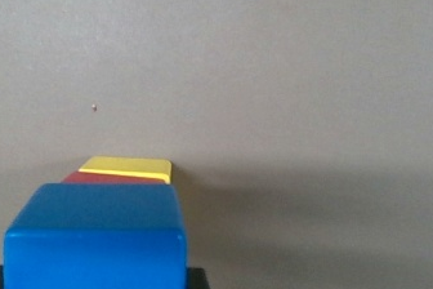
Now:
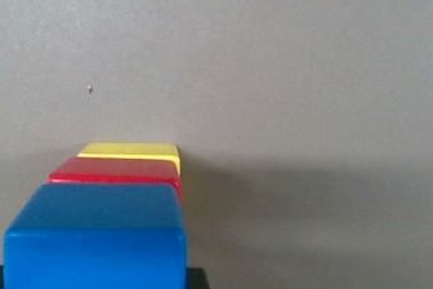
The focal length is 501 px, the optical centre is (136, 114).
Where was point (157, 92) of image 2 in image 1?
[156, 112]
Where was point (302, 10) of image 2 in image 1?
[291, 42]
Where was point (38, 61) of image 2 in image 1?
[48, 81]
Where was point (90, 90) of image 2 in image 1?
[95, 109]
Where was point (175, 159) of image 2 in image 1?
[167, 176]
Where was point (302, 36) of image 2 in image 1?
[290, 65]
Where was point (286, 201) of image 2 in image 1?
[271, 217]
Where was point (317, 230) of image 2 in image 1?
[300, 244]
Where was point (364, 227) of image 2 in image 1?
[343, 244]
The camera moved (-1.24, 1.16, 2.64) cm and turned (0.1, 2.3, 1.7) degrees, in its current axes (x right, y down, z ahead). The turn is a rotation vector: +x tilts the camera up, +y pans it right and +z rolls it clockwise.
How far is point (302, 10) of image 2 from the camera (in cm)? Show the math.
In image 1: (291, 42)
Lens distortion: small
With the camera's turn undone = (291, 42) rotated by (-0.1, -2.3, -1.7) degrees = (267, 39)
Parallax in x = 267 − 302 = -35 px
Pixels from centre = 267 − 136 = 131 px
Depth = (focal length × move right − pixels from centre × move ahead) / parallax = (501 × (-1.24) − 131 × 2.64) / (-35) = (-621.24 − 345.84) / (-35) = -967.08 / (-35) = 27.6 cm
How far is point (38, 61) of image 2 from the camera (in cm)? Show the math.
In image 1: (48, 81)
Lens distortion: small
With the camera's turn undone = (48, 81) rotated by (-0.1, -2.3, -1.7) degrees = (26, 85)
Parallax in y = 85 − 61 = 24 px
Pixels from centre = 85 − 114 = -29 px
Depth = (focal length × move down − pixels from centre × move ahead) / parallax = (501 × 1.16 − (-29) × 2.64) / 24 = (581.16 − (-76.56)) / 24 = 657.72 / 24 = 27.4 cm
